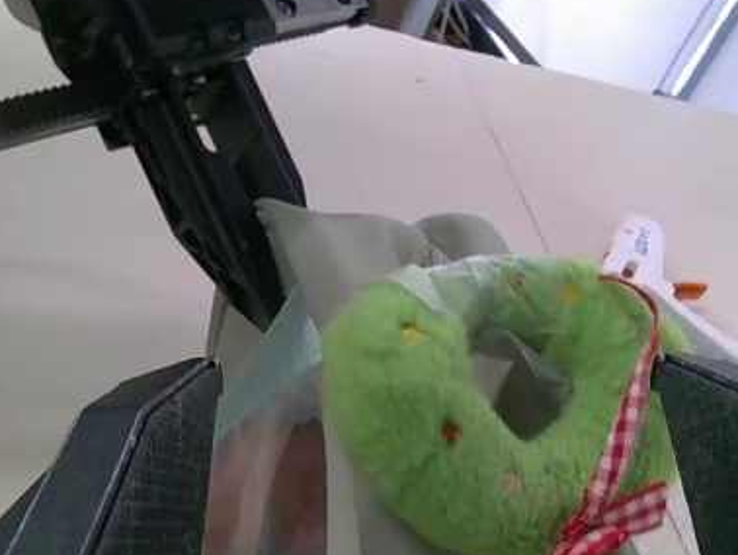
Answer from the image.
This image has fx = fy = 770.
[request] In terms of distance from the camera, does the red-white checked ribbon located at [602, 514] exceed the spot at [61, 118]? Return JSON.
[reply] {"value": false}
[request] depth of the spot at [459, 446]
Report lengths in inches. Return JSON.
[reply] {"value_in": 4.7}
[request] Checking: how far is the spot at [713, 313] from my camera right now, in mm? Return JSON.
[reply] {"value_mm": 520}
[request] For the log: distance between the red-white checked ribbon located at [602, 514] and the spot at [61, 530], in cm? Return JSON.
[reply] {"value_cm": 8.5}
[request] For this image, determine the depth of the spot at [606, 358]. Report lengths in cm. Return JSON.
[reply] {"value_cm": 13.2}
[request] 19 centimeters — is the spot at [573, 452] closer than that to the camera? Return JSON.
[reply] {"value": true}
